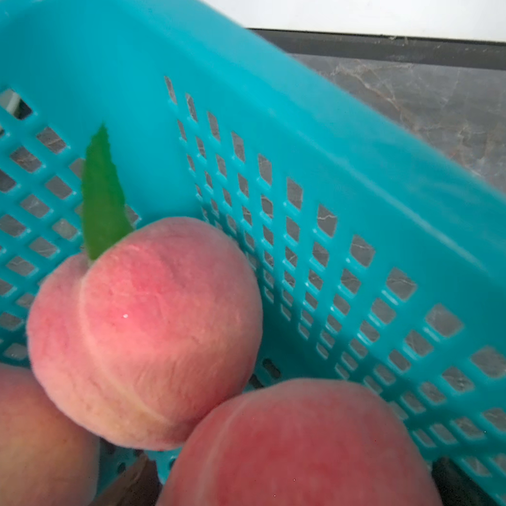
the teal basket seen at [492, 269] lateral offset relative to the gripper:
right by 1.3 inches
Image vertical correction to aim the gripper at the teal basket seen at [492, 269]:
up
